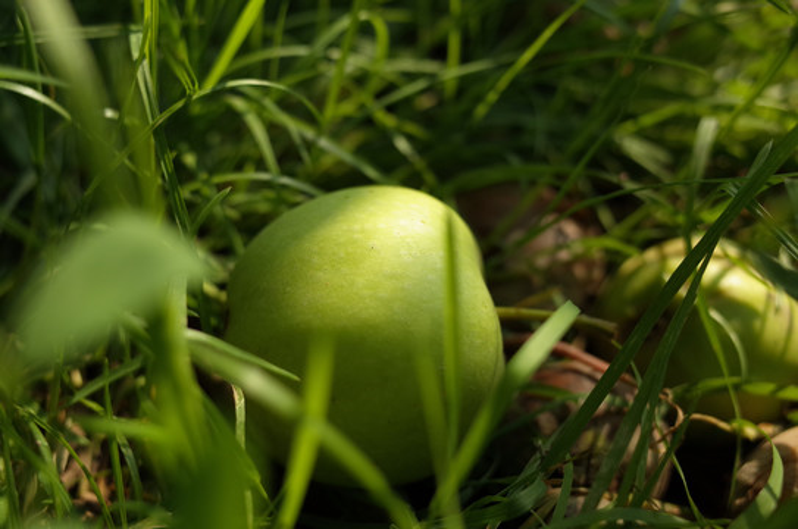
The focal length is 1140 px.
The real-world width of the green apple located at (368,315) is close to 7.4 cm.
Between the blade of grass in foreground located at (504,398) and the green apple located at (368,315), the greater distance from the camera belongs to the green apple.
